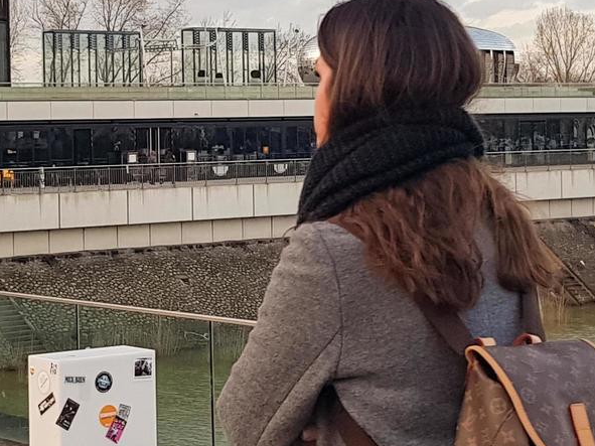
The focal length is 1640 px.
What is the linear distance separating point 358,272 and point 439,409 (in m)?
0.27

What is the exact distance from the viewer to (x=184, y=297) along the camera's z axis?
5760 centimetres

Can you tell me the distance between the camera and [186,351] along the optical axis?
32.4 ft

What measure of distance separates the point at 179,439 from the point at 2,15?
66165 millimetres

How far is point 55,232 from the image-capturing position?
55.6 meters

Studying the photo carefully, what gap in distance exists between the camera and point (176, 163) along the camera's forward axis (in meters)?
60.2

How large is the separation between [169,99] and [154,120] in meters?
1.09

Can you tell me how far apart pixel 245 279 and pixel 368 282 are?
186ft

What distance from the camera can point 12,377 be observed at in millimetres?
11179

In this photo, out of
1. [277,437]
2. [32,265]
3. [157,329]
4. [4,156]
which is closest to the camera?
[277,437]

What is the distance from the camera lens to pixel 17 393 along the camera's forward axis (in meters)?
11.1

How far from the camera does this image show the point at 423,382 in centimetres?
280

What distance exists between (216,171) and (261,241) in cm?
356

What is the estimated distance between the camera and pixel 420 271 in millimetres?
2763

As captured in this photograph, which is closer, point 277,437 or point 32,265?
point 277,437

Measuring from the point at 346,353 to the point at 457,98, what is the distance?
0.51 meters

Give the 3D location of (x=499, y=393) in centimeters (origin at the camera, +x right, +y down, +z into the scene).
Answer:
(32, 27, 266)

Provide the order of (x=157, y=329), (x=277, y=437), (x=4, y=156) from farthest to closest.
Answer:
(x=4, y=156) → (x=157, y=329) → (x=277, y=437)

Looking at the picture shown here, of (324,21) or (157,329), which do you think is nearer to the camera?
(324,21)

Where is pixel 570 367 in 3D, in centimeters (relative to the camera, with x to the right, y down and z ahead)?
(44, 24, 274)

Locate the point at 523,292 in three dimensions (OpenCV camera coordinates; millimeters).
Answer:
(392, 123, 2957)

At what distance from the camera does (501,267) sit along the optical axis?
9.56 ft

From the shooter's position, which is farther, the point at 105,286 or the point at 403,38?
the point at 105,286
